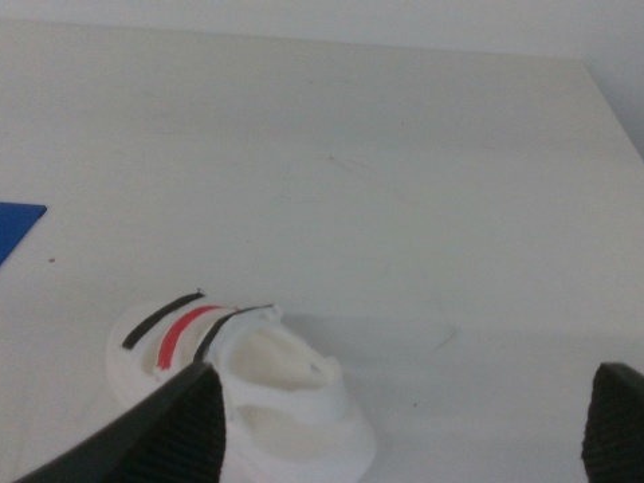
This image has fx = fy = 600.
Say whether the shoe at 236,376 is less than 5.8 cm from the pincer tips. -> no
